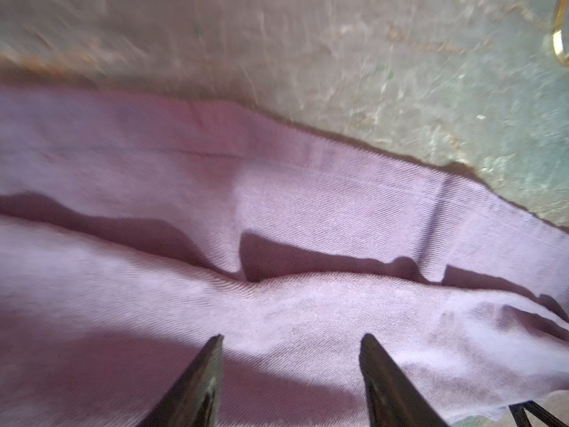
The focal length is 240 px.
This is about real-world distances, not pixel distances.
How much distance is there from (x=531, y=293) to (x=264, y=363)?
0.278 meters

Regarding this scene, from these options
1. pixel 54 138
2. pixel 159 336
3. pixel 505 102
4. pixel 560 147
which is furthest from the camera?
pixel 560 147

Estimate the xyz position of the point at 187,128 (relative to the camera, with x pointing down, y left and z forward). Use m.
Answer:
(-0.036, 0.044, 0.110)

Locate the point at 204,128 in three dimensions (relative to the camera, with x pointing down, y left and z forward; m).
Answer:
(-0.037, 0.037, 0.112)

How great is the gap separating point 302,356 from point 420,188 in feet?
0.442

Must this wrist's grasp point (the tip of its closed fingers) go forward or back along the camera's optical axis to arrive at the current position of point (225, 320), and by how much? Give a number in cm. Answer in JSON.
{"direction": "forward", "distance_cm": 4.8}

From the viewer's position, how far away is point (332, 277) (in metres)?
0.154

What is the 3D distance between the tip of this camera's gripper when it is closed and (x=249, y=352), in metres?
0.074

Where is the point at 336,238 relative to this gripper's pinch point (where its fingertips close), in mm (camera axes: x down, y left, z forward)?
(-35, -30, 55)

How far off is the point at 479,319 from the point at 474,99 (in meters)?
0.176

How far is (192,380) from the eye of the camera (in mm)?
73

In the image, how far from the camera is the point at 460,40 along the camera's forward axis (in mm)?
134

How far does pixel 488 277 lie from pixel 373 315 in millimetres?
124

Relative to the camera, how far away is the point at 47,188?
10.3cm

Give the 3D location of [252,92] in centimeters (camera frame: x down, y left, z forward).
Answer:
(-5.3, 1.5, 11.3)

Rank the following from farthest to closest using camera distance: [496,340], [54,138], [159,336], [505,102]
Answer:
[496,340] > [505,102] > [159,336] > [54,138]

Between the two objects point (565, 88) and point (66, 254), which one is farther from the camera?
point (565, 88)

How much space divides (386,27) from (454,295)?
0.185 metres

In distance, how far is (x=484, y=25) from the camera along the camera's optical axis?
135mm

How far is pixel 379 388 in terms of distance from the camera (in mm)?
76

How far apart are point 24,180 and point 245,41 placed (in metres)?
0.106

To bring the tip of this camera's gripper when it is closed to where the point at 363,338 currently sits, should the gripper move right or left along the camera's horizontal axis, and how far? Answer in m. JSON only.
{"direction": "right", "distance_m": 0.027}

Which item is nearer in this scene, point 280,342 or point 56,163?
point 56,163

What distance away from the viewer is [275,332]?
0.157 metres

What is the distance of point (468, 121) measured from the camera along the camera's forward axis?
15.3cm

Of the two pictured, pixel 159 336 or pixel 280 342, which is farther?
pixel 280 342

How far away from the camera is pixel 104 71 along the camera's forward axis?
3.79 inches
